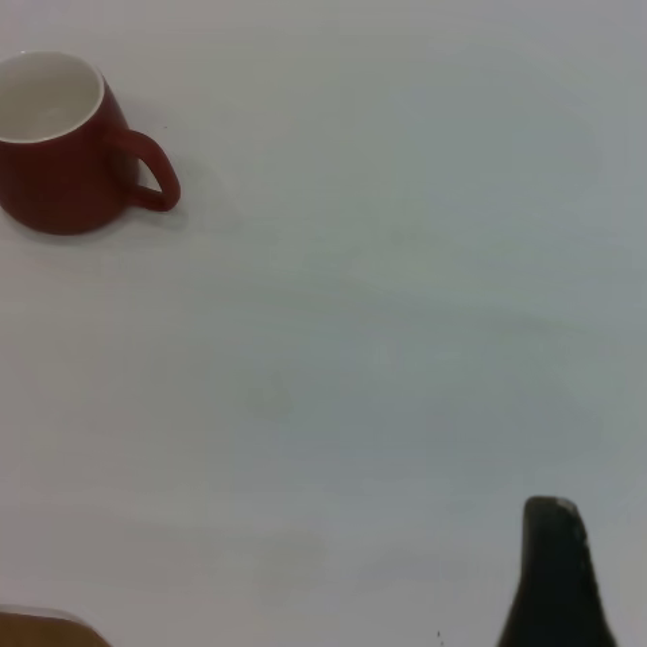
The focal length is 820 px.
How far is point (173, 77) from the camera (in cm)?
63.5
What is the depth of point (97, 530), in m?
0.46
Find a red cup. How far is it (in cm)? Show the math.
Position in the image: (68, 154)
Edges: (87, 64), (87, 231)
Size in pixels = 231 - 64 = 167 px
Physical size ≈ 10.6 cm
Depth = focal length × physical size / size in pixels = 820 × 10.6 / 167 = 52.0 cm
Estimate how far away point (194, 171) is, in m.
0.59
